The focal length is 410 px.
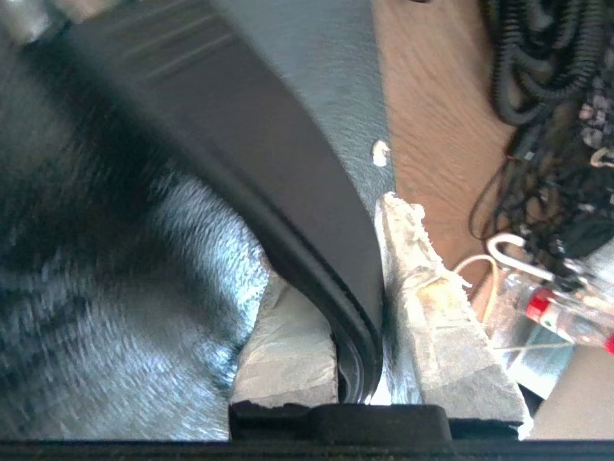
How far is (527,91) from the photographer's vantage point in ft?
1.780

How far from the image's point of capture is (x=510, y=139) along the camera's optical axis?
601 millimetres

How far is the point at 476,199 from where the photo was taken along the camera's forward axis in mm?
614

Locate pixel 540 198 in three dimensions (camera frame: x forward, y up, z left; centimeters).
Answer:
(71.0, 5.7, -41.8)

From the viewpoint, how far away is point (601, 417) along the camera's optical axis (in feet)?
2.148

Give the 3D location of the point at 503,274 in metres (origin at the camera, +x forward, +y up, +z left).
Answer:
(0.716, -0.079, -0.353)

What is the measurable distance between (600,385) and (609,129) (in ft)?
1.414

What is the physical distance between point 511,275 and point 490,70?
384mm

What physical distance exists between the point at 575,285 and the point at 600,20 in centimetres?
36.6

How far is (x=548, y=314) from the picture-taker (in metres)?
0.682

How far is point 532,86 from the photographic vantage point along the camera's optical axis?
532 millimetres

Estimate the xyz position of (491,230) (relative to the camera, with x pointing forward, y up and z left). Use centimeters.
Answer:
(67.0, 0.1, -30.9)

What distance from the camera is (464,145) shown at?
21.64 inches

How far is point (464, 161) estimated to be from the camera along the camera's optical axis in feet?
1.847

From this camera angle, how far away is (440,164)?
21.14 inches
